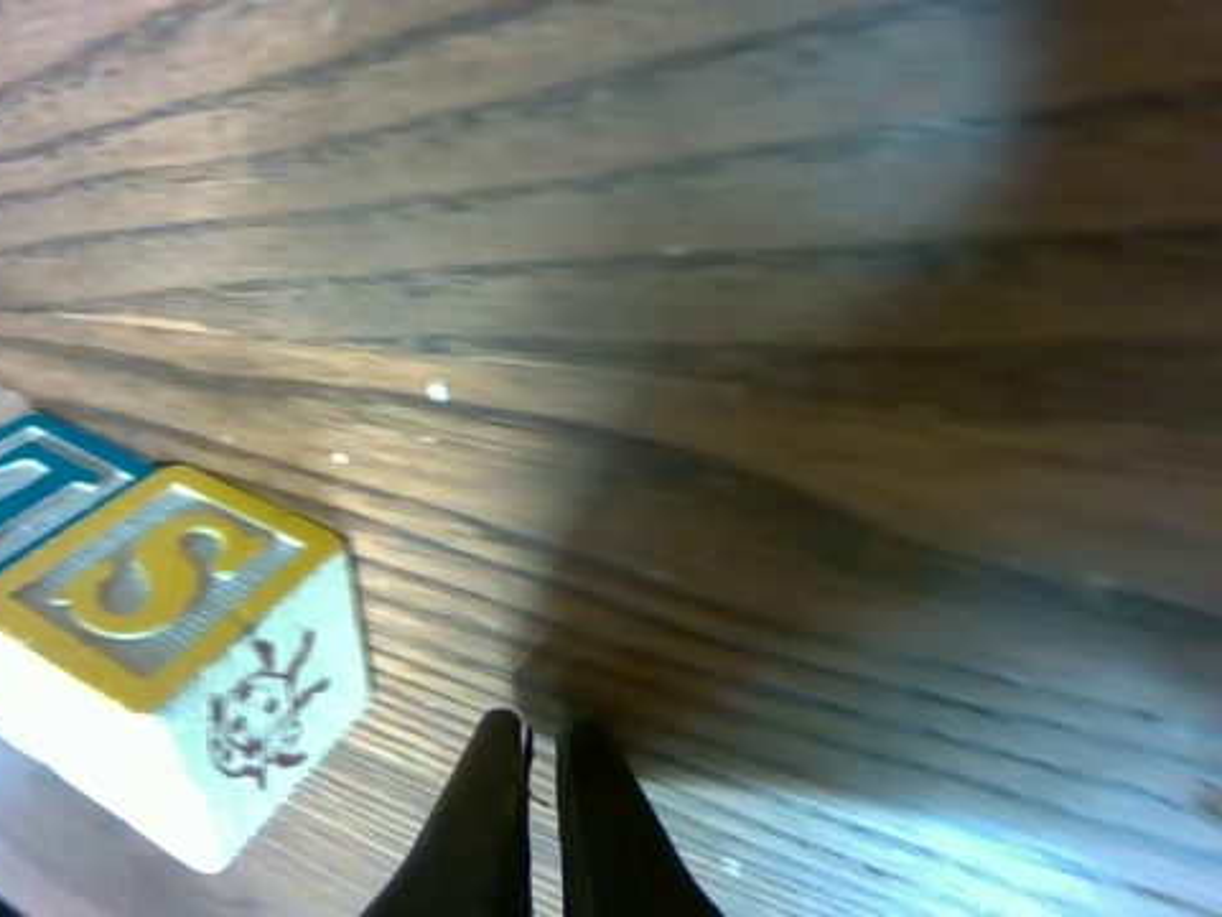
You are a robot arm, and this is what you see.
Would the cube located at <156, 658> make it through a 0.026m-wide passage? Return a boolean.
False
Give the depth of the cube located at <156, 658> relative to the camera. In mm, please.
86
